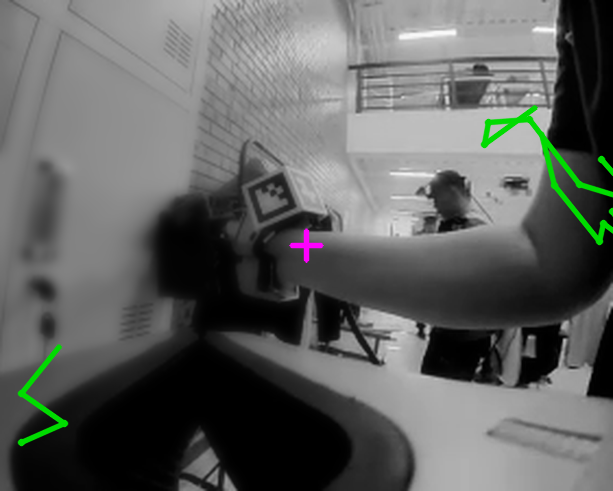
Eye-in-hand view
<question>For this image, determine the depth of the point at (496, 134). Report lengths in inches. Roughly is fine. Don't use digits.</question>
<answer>one hundred seventy-five inches</answer>
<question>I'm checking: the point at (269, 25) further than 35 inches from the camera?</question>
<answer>yes</answer>
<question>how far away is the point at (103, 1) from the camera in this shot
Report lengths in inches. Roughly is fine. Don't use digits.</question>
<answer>eleven inches</answer>
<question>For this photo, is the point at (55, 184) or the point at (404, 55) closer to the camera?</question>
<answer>the point at (55, 184)</answer>
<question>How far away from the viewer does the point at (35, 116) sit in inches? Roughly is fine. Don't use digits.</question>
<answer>nine inches</answer>
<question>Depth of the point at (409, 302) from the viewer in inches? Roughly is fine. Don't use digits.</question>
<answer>fifteen inches</answer>
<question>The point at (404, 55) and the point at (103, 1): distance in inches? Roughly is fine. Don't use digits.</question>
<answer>two hundred thirty-nine inches</answer>
